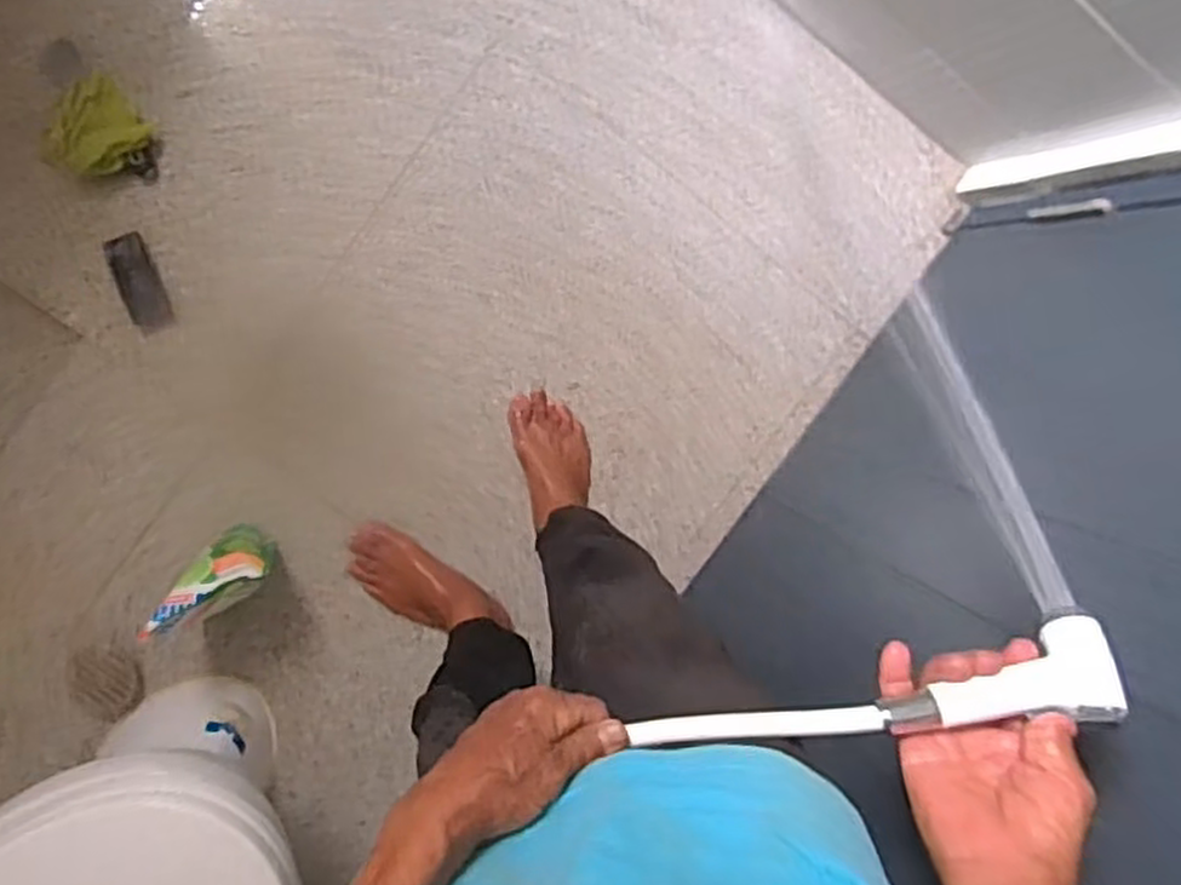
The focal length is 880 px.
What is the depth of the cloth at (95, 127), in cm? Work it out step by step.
Edges: (44, 139), (158, 139)
Real size ≈ 13.6 cm
Size in pixels = 158 - 44 = 114 px
Distance from the camera = focal length · real size / size in pixels = 880 · 13.6 / 114 = 105.0 cm
